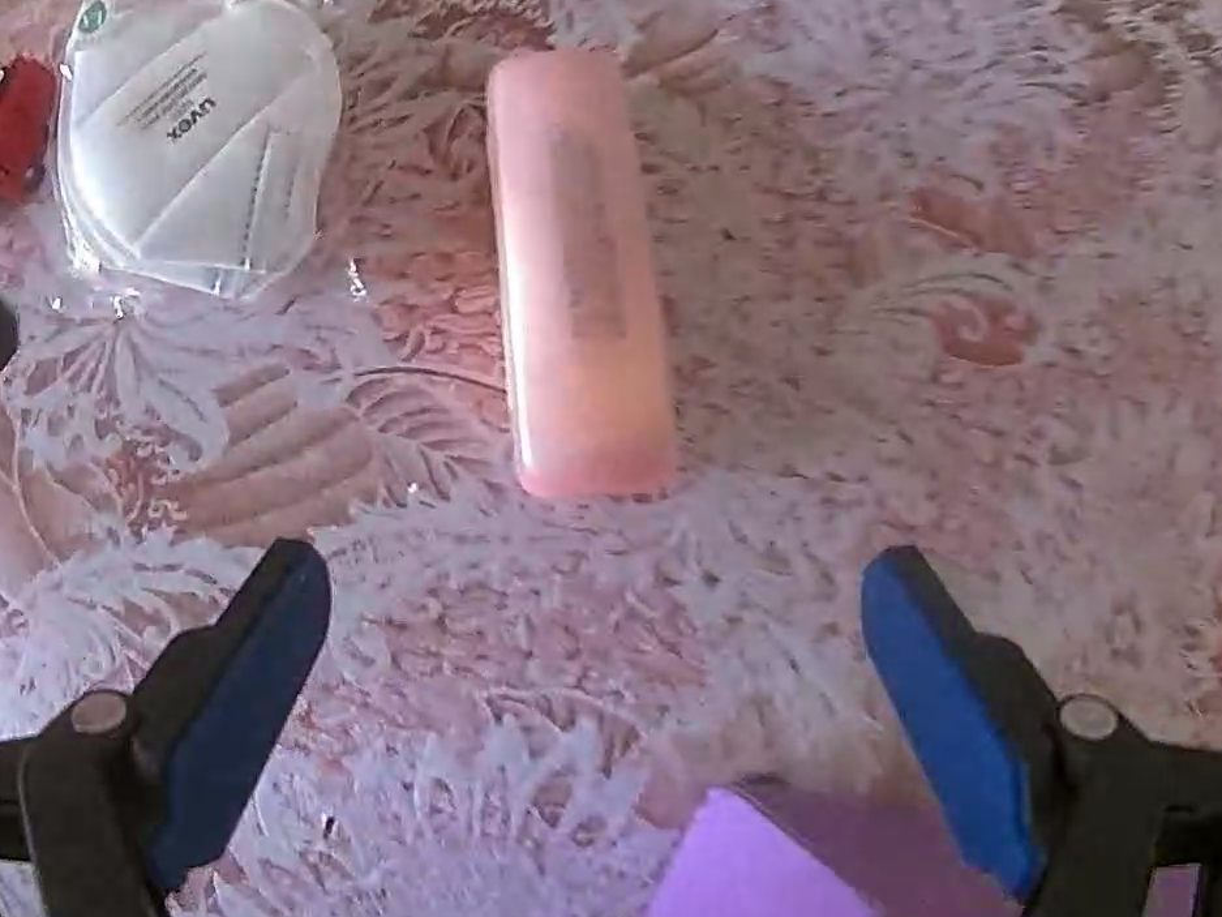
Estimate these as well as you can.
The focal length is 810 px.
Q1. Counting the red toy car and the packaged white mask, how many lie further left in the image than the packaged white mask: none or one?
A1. one

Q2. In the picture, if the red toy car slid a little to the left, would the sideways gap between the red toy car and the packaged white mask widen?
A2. yes

